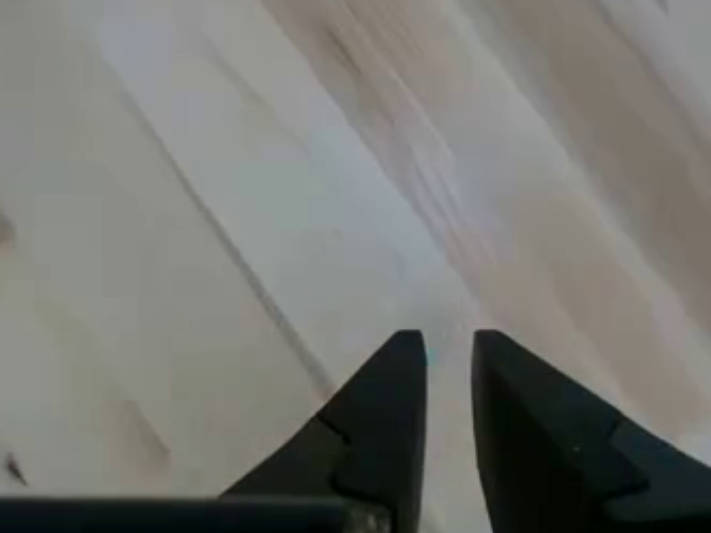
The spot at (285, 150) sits 18.8 centimetres from the camera.
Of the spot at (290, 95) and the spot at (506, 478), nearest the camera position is the spot at (506, 478).
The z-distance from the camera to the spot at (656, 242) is 18.7 centimetres.
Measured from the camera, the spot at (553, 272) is 18.7 centimetres away.
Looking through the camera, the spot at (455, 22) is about 19.0 centimetres away.
